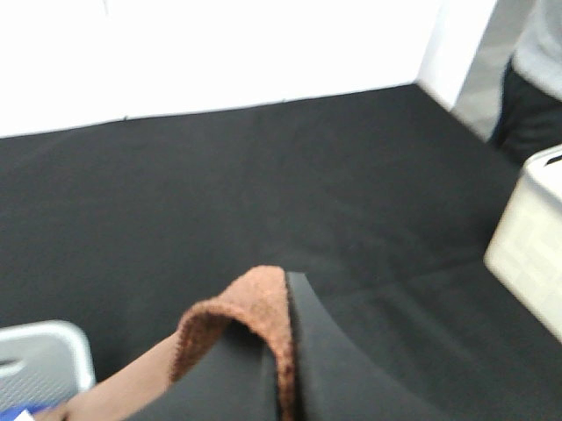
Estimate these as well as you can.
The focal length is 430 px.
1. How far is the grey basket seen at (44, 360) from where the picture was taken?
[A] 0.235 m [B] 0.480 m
[B]
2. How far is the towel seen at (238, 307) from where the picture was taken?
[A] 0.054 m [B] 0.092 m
[B]
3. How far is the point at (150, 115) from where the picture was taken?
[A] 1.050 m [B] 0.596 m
[A]
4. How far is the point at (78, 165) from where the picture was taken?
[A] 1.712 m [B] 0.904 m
[B]
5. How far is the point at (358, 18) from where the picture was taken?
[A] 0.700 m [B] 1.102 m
[B]
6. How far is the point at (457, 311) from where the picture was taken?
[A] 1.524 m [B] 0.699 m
[B]
